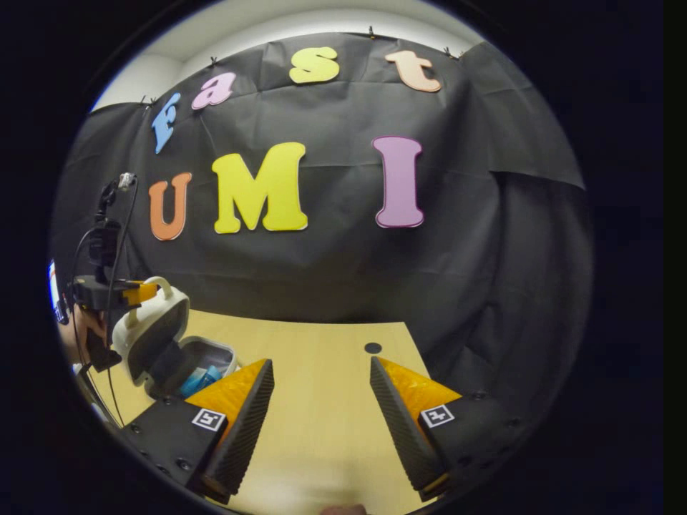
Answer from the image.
- Along the viewing direction, how far away is the point at (202, 267)?
- I'd say 79.9 centimeters.
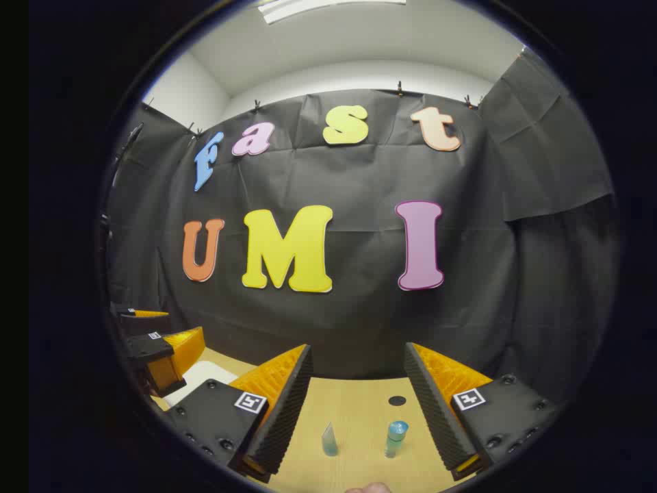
- Along the viewing direction, how far away is the point at (477, 319)?
- I'd say 61.4 centimeters.
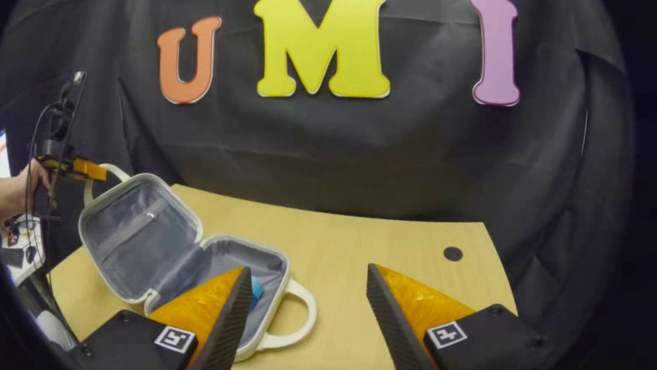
- Along the viewing direction, how far away is the point at (441, 146)?
- I'd say 68.2 centimeters.
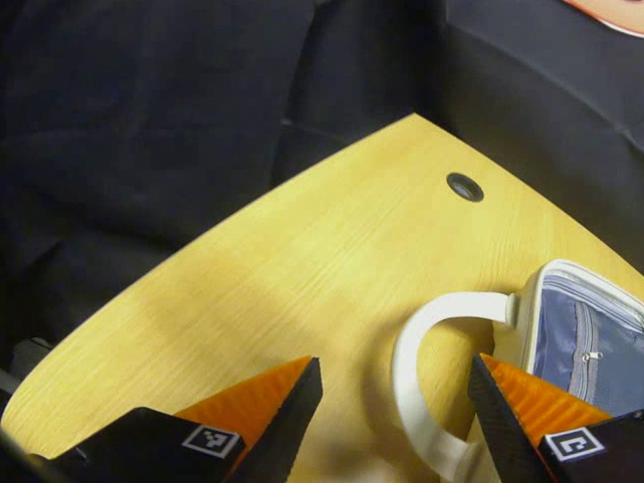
- Along the viewing direction, how far away is the point at (290, 381)?
- I'd say 12.0 centimeters.
